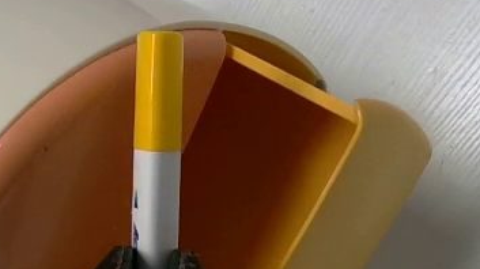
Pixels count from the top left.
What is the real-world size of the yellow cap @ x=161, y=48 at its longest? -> 1.2 inches
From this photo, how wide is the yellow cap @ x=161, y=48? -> 0.5 inches
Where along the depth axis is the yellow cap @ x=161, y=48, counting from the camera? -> 5.3 inches
